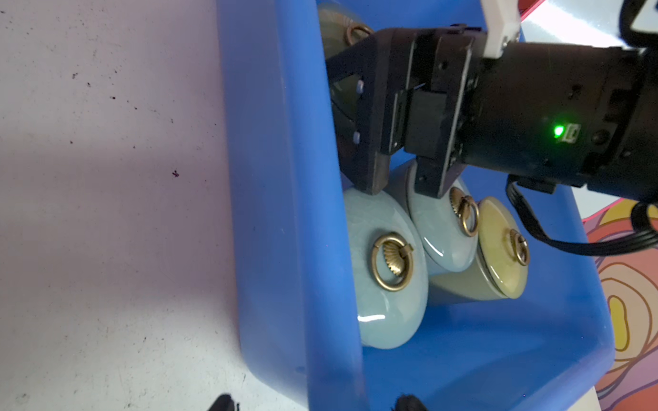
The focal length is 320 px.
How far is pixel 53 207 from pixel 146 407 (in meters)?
0.106

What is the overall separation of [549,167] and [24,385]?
0.249m

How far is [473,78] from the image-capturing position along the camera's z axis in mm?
152

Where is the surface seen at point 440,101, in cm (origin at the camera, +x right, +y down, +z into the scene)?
(4.8, -4.2, 14.8)

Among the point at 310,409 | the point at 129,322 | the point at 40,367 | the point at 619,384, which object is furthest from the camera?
the point at 619,384

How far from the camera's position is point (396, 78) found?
150mm

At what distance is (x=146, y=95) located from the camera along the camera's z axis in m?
0.202

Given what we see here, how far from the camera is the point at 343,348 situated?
0.093 metres

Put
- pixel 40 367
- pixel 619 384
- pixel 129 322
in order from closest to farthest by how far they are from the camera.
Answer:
pixel 40 367, pixel 129 322, pixel 619 384

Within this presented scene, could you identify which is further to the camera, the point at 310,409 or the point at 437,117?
the point at 437,117

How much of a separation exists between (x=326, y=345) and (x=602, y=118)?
13.9 cm

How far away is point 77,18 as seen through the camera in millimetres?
189

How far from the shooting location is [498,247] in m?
0.246

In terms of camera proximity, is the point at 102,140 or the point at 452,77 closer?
the point at 452,77

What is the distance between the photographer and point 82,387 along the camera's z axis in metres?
0.138

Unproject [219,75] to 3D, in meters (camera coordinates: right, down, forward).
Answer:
(-0.082, -0.090, 0.243)

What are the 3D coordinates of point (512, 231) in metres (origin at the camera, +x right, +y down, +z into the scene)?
(0.143, 0.020, 0.257)

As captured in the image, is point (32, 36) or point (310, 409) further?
point (32, 36)

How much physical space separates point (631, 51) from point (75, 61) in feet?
0.881

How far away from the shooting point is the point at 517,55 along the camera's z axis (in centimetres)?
15.0

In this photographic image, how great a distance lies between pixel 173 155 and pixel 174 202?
29 mm

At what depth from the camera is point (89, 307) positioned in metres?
0.150

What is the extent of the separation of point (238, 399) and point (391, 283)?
4.56 inches
